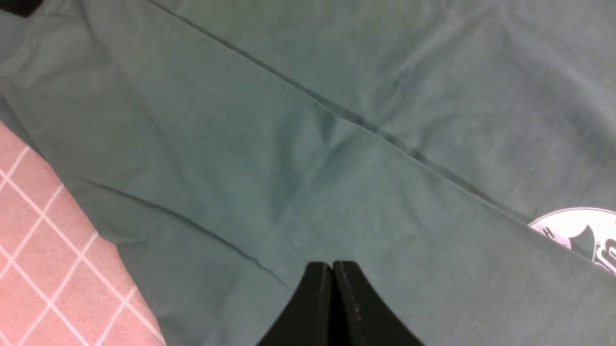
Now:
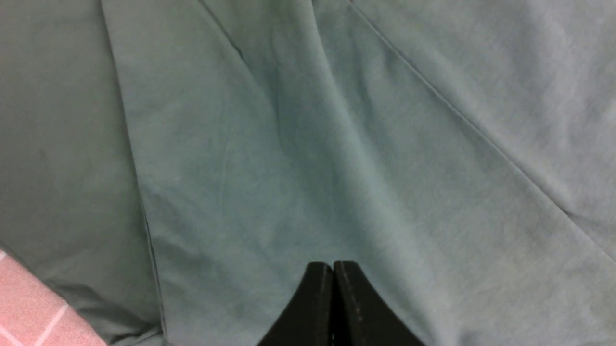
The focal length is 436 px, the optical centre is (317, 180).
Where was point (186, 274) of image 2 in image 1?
hidden
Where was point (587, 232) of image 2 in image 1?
out of view
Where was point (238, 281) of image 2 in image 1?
hidden
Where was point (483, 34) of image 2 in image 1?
out of view
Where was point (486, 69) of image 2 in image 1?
out of view
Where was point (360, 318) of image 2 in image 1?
on the gripper
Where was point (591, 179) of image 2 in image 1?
out of view
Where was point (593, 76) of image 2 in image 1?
out of view
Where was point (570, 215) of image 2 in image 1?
out of view
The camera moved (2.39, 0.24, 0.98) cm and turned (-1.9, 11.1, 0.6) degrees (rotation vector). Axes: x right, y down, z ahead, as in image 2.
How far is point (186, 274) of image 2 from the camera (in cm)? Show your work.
In image 1: hidden, so can't triangulate
Estimated depth ≈ 23.5 cm
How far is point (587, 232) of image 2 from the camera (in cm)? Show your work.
In image 1: out of view, so can't triangulate
Estimated depth ≈ 21.9 cm
